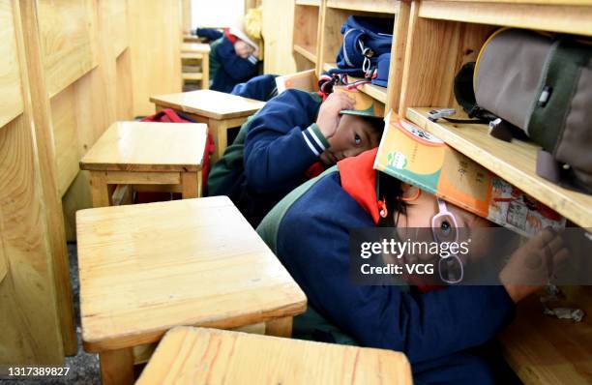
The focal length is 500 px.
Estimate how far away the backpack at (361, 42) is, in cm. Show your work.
Edge pixels: (364, 16), (364, 77)
Real size ≈ 18.5 cm
Size in the image = 77 − 16 = 61 px
Distance = focal length × real size / size in the image = 500 × 18.5 / 61 = 151.6 cm
